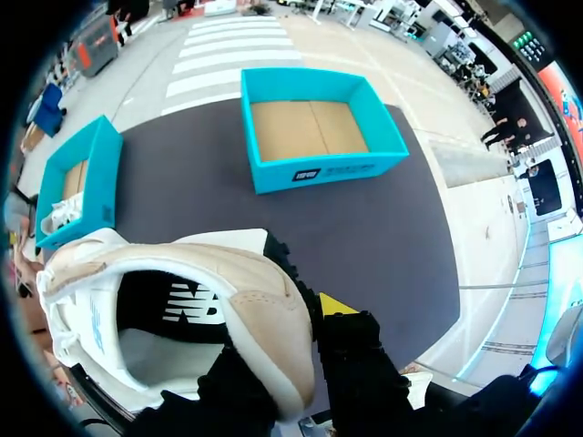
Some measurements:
The spot at pixel 154,128 sits thirty-nine centimetres from the camera.
The spot at pixel 170,194 lies at roughly thirty-eight centimetres from the camera.
Along the camera's viewing axis, the spot at pixel 302,132 is fifty centimetres out.
The camera is separated from the spot at pixel 271,141 by forty-seven centimetres.
The spot at pixel 373,259 has a depth from the camera of forty-eight centimetres.
